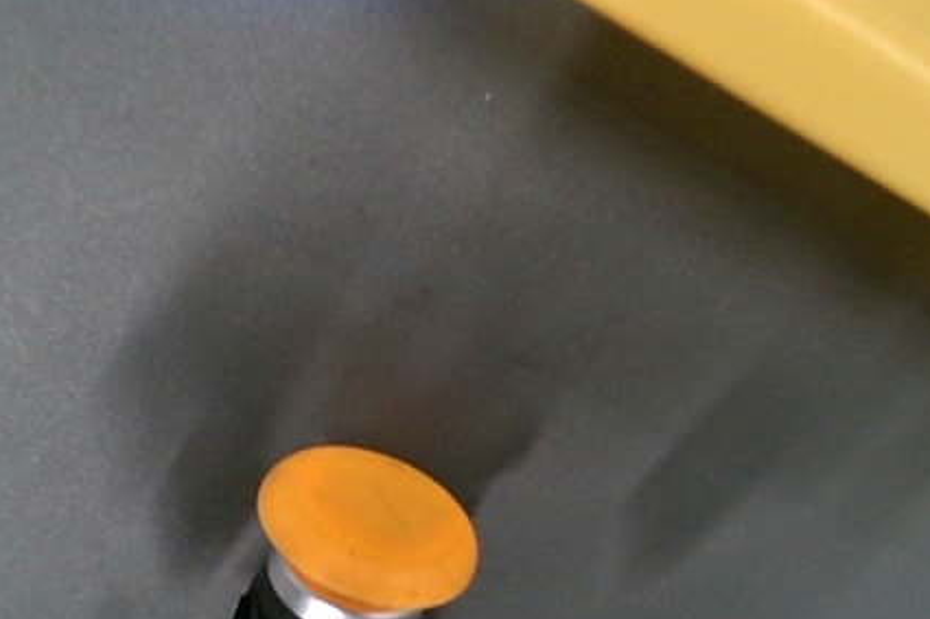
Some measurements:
would the yellow button at column 370, row 532 be more than 2 centimetres across
(Y/N)

Y

When you look at this photo, can you tell me which of the two, the yellow button at column 370, row 532 or the yellow tray at column 856, row 29, is positioned farther away from the camera that took it?

The yellow button is the more distant one.

